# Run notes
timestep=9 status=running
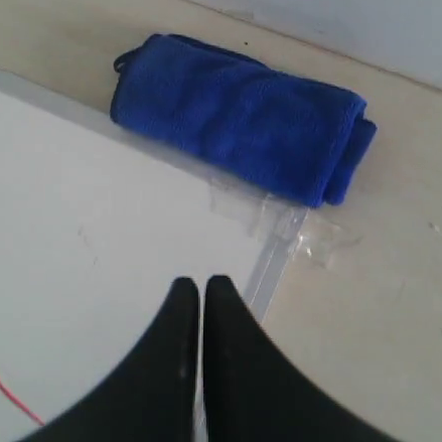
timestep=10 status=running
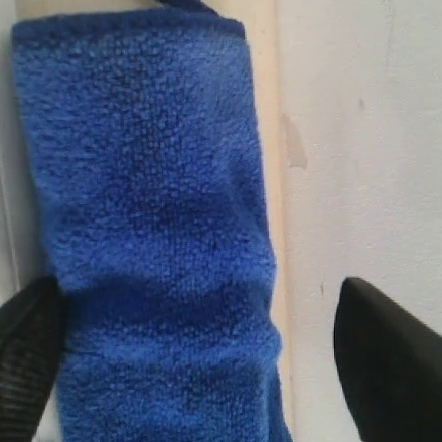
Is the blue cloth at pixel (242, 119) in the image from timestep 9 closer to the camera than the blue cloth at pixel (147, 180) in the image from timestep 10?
no
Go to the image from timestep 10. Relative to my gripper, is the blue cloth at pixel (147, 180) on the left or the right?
left
